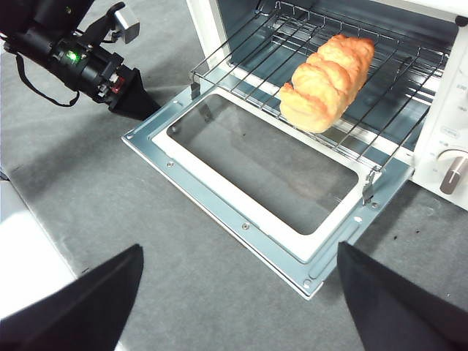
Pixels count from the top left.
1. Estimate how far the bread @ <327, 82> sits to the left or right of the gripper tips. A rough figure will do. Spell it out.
Eight centimetres right
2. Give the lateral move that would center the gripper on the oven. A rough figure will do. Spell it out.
Six centimetres right
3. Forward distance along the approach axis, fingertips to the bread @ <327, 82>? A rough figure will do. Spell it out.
Twenty-two centimetres
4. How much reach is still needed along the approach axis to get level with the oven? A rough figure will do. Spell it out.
Twenty-four centimetres
